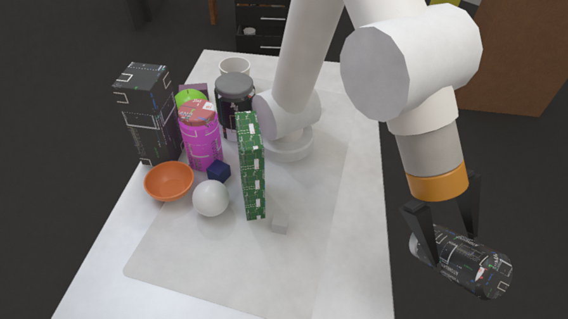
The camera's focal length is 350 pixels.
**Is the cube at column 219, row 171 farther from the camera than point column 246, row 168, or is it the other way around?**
cube at column 219, row 171

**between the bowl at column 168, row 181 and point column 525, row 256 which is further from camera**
point column 525, row 256

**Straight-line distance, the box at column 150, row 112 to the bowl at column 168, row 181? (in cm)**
15.1

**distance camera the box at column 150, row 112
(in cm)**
61.4

